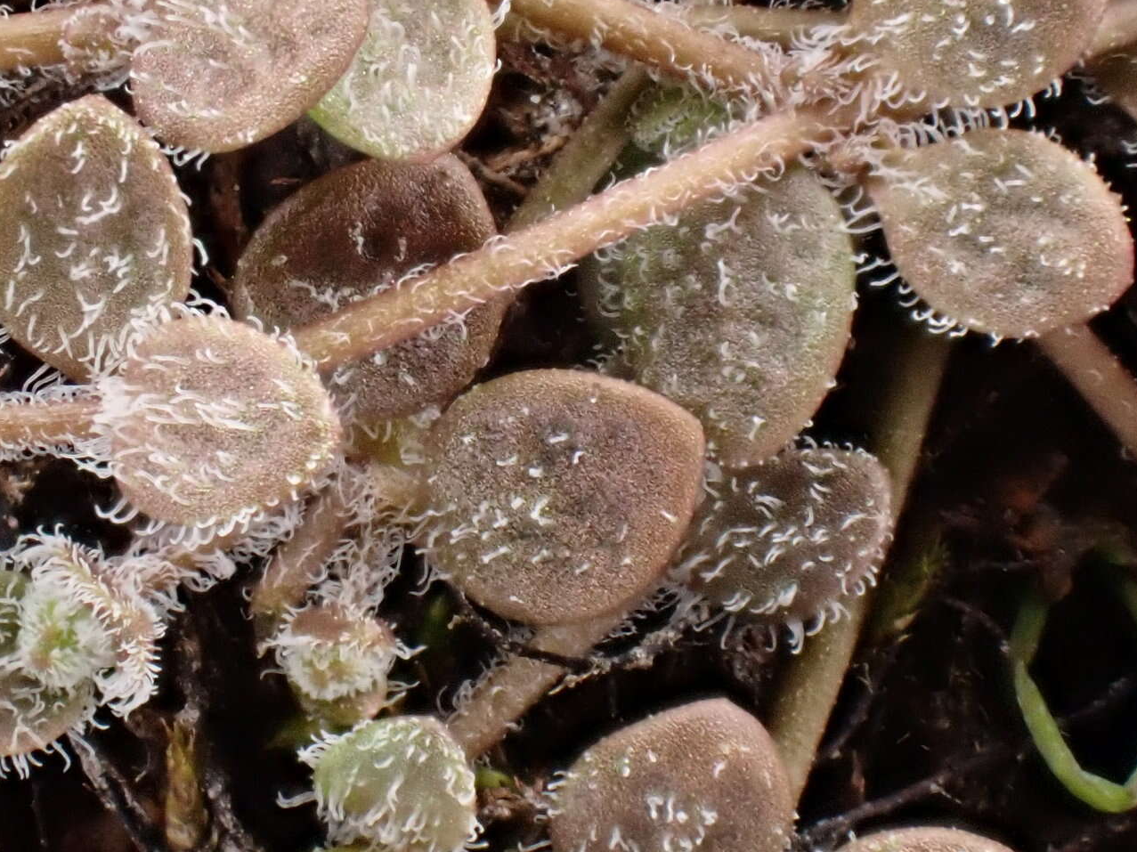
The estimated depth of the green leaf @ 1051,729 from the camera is 4.5 cm.
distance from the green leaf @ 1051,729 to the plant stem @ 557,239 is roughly 1.6 cm
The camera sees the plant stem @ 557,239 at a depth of 3.9 cm.
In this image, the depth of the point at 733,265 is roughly 4.0 cm.
